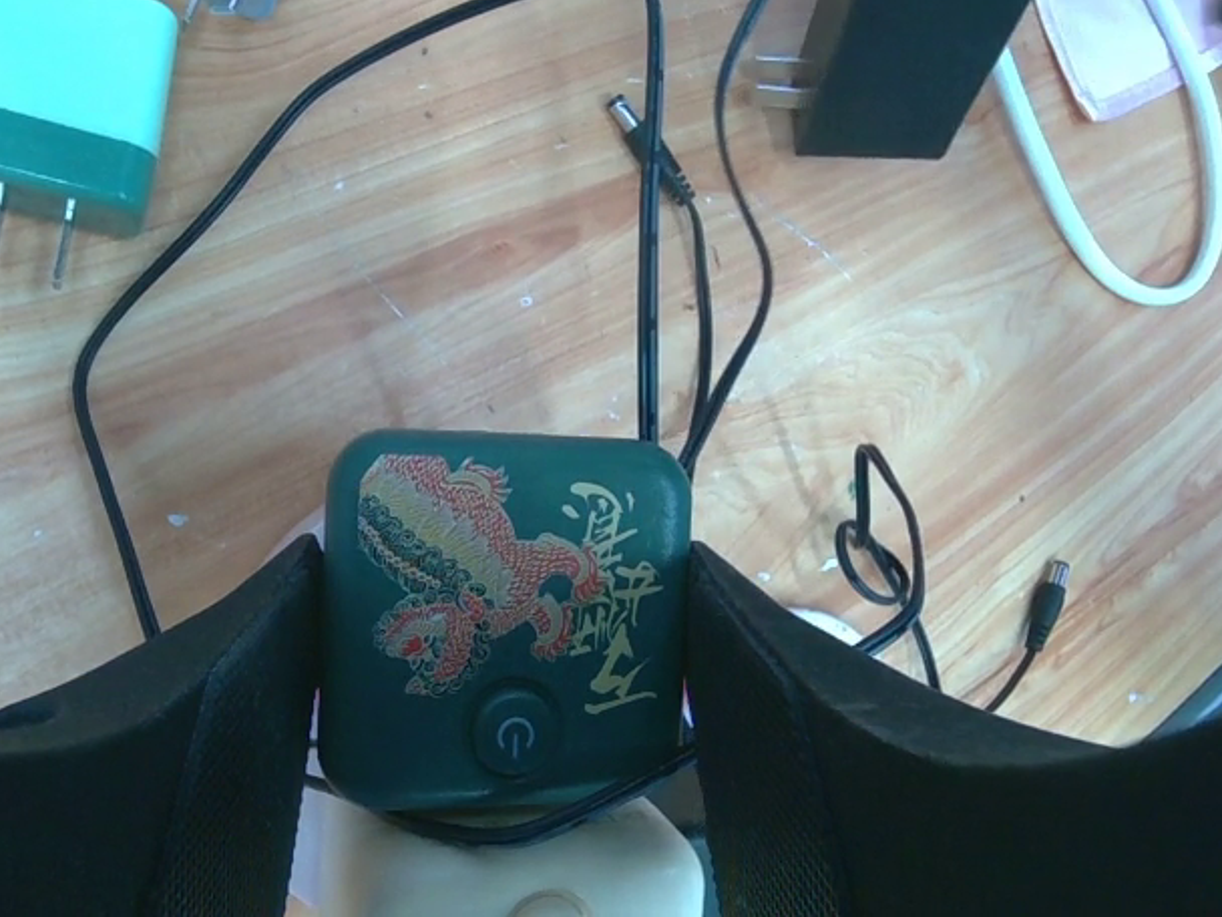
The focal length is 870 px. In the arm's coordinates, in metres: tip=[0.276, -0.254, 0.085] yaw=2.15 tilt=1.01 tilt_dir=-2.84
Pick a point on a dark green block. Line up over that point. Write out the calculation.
Dark green block: pixel (507, 592)
Going straight down, the gripper lands at: (509, 551)
Gap right in the image ≈ -0.009 m
Gap up in the image ≈ -0.005 m
Image right, in the arm's axes = (cos(yaw), sin(yaw)) = (cos(2.15), sin(2.15)) = (-0.547, 0.837)
Image up, in the arm's axes = (-sin(yaw), cos(yaw)) = (-0.837, -0.547)
Move = gap right × image right + gap up × image up = -0.009 × (-0.547, 0.837) + (-0.005) × (-0.837, -0.547) = (0.009, -0.005) m
Target = tip + move = (0.276, -0.254) + (0.009, -0.005) = (0.285, -0.259) m
Distance to move = √(0.009² + (-0.005)²) = 0.010 m
Lined up already (within 0.02 m)? 0.010 < 0.02, so yes
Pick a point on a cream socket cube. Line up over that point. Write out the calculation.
Cream socket cube: pixel (511, 875)
Going straight down, the gripper lands at: (509, 551)
Gap right in the image ≈ -0.004 m
Gap up in the image ≈ -0.049 m
Image right, in the arm's axes = (cos(yaw), sin(yaw)) = (cos(2.15), sin(2.15)) = (-0.547, 0.837)
Image up, in the arm's axes = (-sin(yaw), cos(yaw)) = (-0.837, -0.547)
Move = gap right × image right + gap up × image up = -0.004 × (-0.547, 0.837) + (-0.049) × (-0.837, -0.547) = (0.043, 0.023) m
Target = tip + move = (0.276, -0.254) + (0.043, 0.023) = (0.319, -0.231) m
Distance to move = √(0.043² + 0.023²) = 0.049 m
Lined up already (within 0.02 m)? 0.049 ≥ 0.02, so no
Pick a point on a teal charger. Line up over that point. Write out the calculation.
Teal charger: pixel (49, 83)
Going straight down, the gripper lands at: (509, 551)
Gap right in the image ≈ -0.080 m
Gap up in the image ≈ 0.087 m
Image right, in the arm's axes = (cos(yaw), sin(yaw)) = (cos(2.15), sin(2.15)) = (-0.547, 0.837)
Image up, in the arm's axes = (-sin(yaw), cos(yaw)) = (-0.837, -0.547)
Move = gap right × image right + gap up × image up = -0.080 × (-0.547, 0.837) + 0.087 × (-0.837, -0.547) = (-0.029, -0.115) m
Target = tip + move = (0.276, -0.254) + (-0.029, -0.115) = (0.247, -0.369) m
Distance to move = √((-0.029)² + (-0.115)²) = 0.119 m
Lined up already (within 0.02 m)? 0.119 ≥ 0.02, so no
